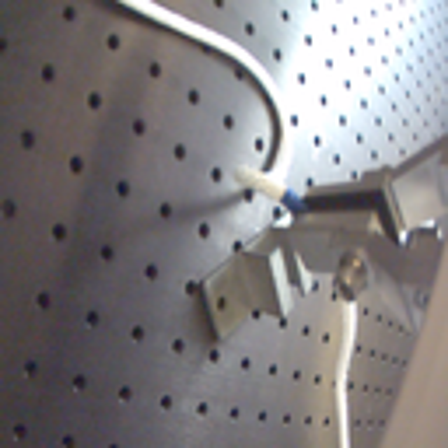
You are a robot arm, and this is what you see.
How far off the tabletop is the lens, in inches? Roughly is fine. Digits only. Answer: 7
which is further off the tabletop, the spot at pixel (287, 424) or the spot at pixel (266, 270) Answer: spot at pixel (266, 270)
